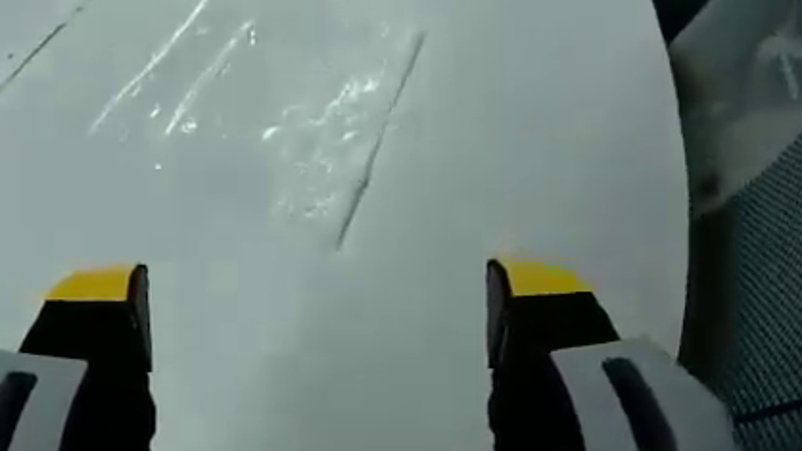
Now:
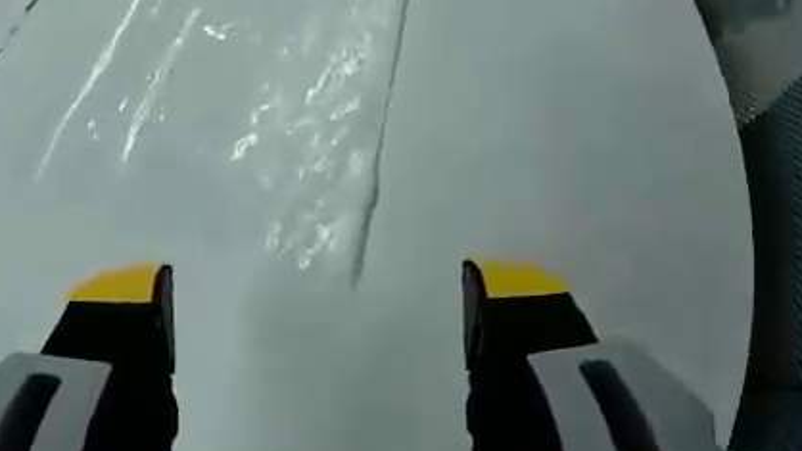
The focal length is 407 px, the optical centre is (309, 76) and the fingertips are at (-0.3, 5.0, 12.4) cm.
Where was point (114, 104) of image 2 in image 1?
[164, 89]
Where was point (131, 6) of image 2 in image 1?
[193, 11]
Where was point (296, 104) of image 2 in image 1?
[318, 109]
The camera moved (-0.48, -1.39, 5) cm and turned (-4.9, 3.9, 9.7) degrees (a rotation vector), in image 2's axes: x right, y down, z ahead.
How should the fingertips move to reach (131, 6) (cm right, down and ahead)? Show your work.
Same point in image 1: (193, 11)
Lens distortion: too large to triangulate
Depth ~ 29.7 cm
Right of the camera ~ -14.1 cm
Down from the camera ~ -5.5 cm
Offset = (right, down, depth) - fingertips = (-14.1, -5.5, 29.7) - (-0.3, 5.0, 12.4) = (-13.8, -10.5, 17.3) cm
Between the fingers? no
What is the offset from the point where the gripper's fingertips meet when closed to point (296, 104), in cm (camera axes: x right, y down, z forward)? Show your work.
Same point in image 1: (318, 109)
Lens distortion: small
With the camera's turn undone = (318, 109) rotated by (4.9, -3.9, -9.7) degrees = (293, 75)
Parallax in y = 75 - 104 = -29 px
Pixels from centre = 75 - 76 = -1 px
Depth = (focal length * move down - pixels from centre * move ahead) / parallax = (407 * (-1.39) - (-1) * 5) / (-29) = (-565.73 - (-5)) / (-29) = -560.73 / (-29) = 19.3 cm
Right of the camera = (x - centre x) * depth / focal length = (296 - 309) * 19.3 / 407 = -0.6 cm
Down from the camera = (y - centre y) * depth / focal length = (104 - 76) * 19.3 / 407 = 1.3 cm
Offset = (right, down, depth) - fingertips = (-0.6, 1.3, 19.3) - (-0.3, 5.0, 12.4) = (-0.3, -3.7, 6.9) cm
Between the fingers? no
